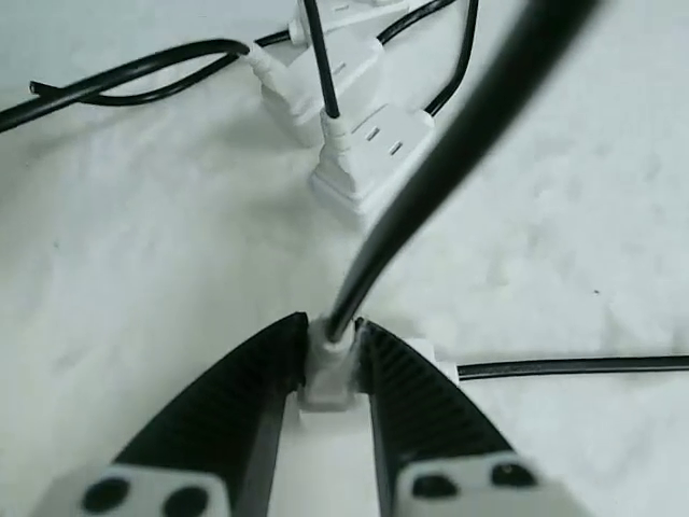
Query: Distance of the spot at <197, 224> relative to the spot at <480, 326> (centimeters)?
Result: 12.6 cm
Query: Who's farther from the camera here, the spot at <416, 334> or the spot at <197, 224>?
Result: the spot at <197, 224>
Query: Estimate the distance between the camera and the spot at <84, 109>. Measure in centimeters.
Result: 25.0 cm
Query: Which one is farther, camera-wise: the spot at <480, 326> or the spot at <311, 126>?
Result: the spot at <311, 126>
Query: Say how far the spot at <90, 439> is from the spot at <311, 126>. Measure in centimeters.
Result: 15.3 cm
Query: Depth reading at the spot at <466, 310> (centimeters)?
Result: 18.6 cm
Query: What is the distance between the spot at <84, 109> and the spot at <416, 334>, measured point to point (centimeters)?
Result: 20.0 cm
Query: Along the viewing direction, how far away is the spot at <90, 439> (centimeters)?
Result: 18.7 cm
